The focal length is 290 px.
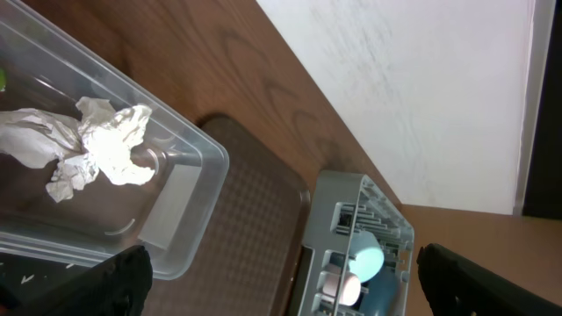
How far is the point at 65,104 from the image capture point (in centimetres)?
26.3

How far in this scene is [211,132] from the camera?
392 mm

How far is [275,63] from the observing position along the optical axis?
1.671 ft

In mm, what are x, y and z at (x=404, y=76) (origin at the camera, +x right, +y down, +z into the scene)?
(225, -153, 528)

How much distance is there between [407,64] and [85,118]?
482 millimetres

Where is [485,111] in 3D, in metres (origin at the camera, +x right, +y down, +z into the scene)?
(0.390, -0.092, 0.545)

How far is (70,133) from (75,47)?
0.078 meters

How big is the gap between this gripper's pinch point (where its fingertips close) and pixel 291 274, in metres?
0.484

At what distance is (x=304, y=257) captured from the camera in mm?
559

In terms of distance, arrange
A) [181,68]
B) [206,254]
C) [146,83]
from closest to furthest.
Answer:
[146,83], [181,68], [206,254]

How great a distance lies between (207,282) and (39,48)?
325 millimetres

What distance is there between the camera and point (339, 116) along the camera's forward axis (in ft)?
2.323

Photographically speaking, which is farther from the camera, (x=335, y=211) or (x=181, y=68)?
(x=335, y=211)

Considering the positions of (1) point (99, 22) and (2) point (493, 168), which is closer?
(1) point (99, 22)

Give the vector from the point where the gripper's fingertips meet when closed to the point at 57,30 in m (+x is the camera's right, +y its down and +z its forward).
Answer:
(-0.146, -0.117, 0.088)

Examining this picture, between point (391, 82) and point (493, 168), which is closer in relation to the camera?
point (391, 82)

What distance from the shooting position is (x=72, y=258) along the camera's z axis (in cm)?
19.4

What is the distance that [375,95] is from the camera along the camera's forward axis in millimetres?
598

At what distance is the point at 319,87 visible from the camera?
0.627 metres

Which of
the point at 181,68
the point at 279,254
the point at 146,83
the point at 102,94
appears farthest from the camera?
the point at 279,254

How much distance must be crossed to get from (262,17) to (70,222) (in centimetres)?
40.4

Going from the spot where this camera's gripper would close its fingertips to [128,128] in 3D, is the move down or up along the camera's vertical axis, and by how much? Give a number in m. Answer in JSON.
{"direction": "up", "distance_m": 0.059}

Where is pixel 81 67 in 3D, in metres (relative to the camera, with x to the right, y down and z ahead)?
(-0.150, -0.068, 0.209)

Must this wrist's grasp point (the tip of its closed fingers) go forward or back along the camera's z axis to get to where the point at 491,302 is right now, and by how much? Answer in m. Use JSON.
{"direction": "back", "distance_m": 0.031}

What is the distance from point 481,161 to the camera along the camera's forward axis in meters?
0.708

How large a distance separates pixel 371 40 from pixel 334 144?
0.877ft

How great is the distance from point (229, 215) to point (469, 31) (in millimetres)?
442
